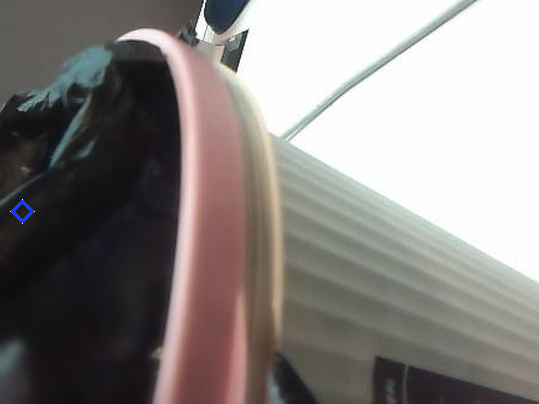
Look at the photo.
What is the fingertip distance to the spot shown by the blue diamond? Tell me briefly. The spot shown by the blue diamond sits 5.1 cm from the gripper's fingertips.
